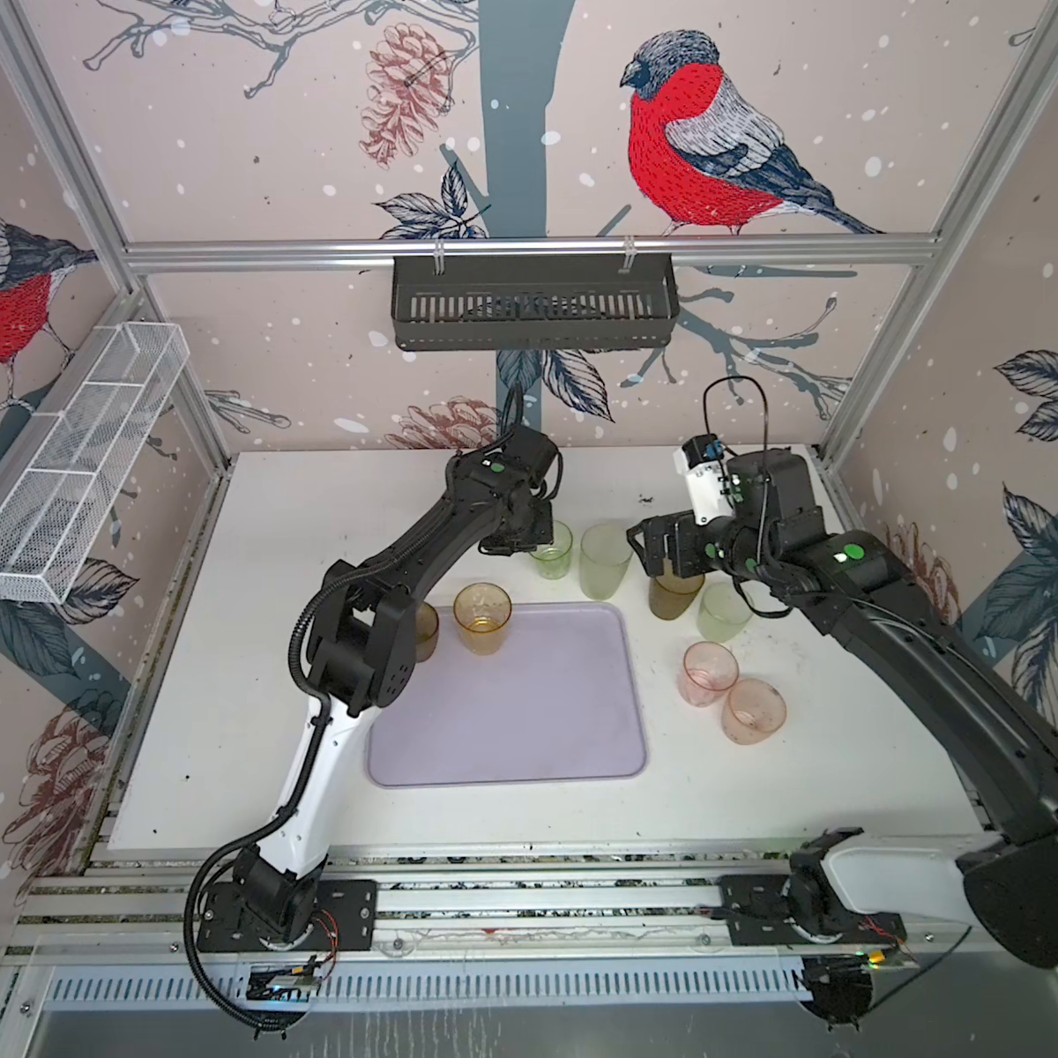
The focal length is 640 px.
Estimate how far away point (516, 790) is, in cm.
83.5
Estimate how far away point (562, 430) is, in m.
1.234
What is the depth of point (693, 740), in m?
0.880
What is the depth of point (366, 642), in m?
0.614
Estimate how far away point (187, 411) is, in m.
1.150
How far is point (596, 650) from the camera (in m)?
0.965
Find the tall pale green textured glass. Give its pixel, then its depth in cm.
(602, 560), 93.1 cm
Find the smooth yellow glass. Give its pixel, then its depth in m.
(482, 609), 0.981 m
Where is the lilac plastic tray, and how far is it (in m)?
(515, 693), 0.917 m
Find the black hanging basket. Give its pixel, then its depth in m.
(581, 301), 1.077 m
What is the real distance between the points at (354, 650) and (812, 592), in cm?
40.6
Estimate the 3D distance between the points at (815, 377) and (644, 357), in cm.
31.4
